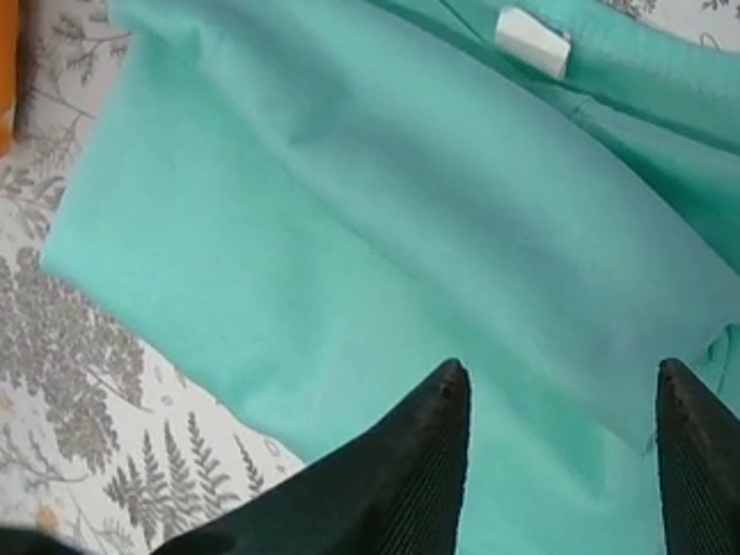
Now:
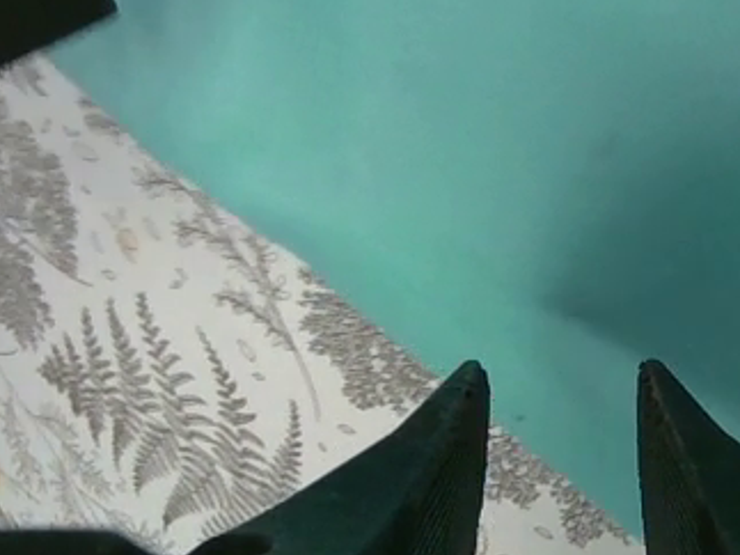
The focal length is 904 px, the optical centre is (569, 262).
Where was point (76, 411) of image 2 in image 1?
[134, 522]
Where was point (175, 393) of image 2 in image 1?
[215, 493]
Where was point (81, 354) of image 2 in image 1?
[141, 471]
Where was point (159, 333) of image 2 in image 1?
[204, 443]
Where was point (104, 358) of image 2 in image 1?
[159, 472]
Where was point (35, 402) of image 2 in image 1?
[99, 520]
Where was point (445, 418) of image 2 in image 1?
on the gripper
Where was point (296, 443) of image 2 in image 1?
hidden
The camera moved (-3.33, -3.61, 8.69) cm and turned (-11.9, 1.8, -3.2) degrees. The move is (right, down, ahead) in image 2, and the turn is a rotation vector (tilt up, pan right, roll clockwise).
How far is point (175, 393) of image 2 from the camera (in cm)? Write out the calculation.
Same point in image 1: (215, 493)
Lens distortion: small
Without the rotation = (215, 493) rotated by (11.9, -1.8, 3.2) degrees = (185, 282)
Parallax in y = 282 - 393 = -111 px
Pixels from centre = 282 - 262 = 20 px
Depth = (focal length * move down - pixels from centre * move ahead) / parallax = (904 * (-3.61) - 20 * 8.69) / (-111) = (-3263.44 - 173.8) / (-111) = -3437.24 / (-111) = 31.0 cm
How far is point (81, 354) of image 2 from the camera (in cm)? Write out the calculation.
Same point in image 1: (141, 471)
Lens distortion: small
Without the rotation = (141, 471) rotated by (11.9, -1.8, 3.2) degrees = (110, 257)
Parallax in y = 257 - 354 = -97 px
Pixels from centre = 257 - 262 = -5 px
Depth = (focal length * move down - pixels from centre * move ahead) / parallax = (904 * (-3.61) - (-5) * 8.69) / (-97) = (-3263.44 - (-43.45)) / (-97) = -3219.99 / (-97) = 33.2 cm
